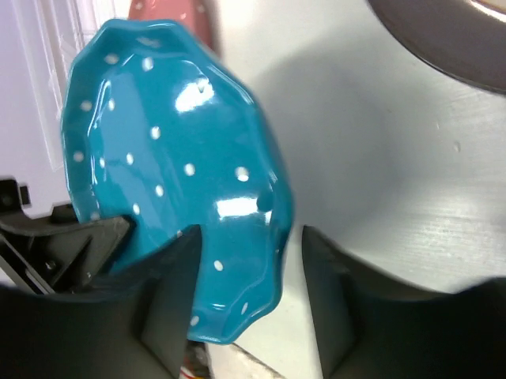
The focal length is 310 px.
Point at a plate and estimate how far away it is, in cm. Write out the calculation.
Position in the image: (175, 158)
Opposite edges: (90, 41), (266, 314)
Size in pixels = √((266 - 90)² + (314 - 41)²) = 325 px
Physical size ≈ 17.6 cm
Distance from the camera = focal length × physical size / size in pixels = 310 × 17.6 / 325 = 16.8 cm
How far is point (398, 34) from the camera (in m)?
0.138
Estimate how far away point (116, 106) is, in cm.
20.0
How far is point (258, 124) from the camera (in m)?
0.132
